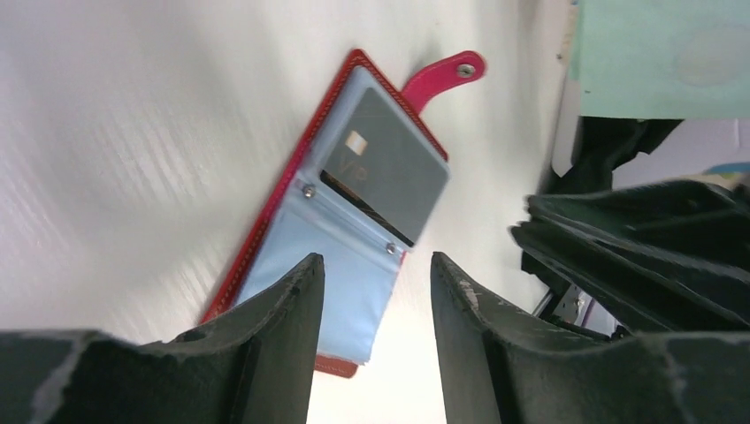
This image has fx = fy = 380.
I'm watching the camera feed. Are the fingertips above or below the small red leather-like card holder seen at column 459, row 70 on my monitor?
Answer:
below
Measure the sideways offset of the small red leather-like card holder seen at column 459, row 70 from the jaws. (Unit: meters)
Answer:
0.047 right
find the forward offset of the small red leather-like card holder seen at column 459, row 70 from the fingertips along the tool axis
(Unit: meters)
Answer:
0.119
